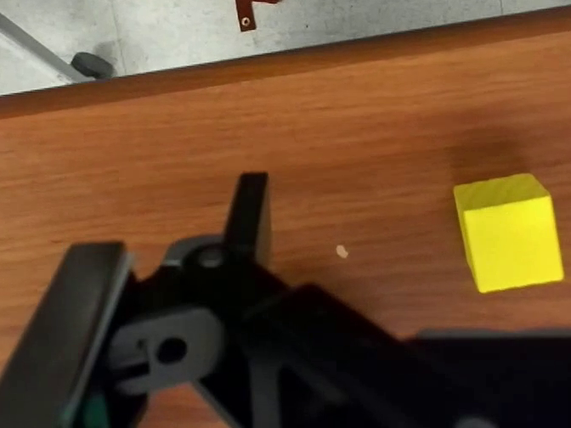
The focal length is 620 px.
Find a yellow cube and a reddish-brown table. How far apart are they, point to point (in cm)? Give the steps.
Yellow cube: pixel (515, 242), depth ~ 21.0 cm
Reddish-brown table: pixel (346, 132), depth ~ 23.7 cm
Difference in the image plane ~ 6.7 cm
Depth difference = 23.7 - 21.0 = 2.7 cm
Distance = sqrt(difference in the image plane**2 + depth difference**2) = sqrt(6.7**2 + 2.7**2) = 7.2 cm
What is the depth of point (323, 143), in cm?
23.9
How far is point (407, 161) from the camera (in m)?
0.237
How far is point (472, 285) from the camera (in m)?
0.243
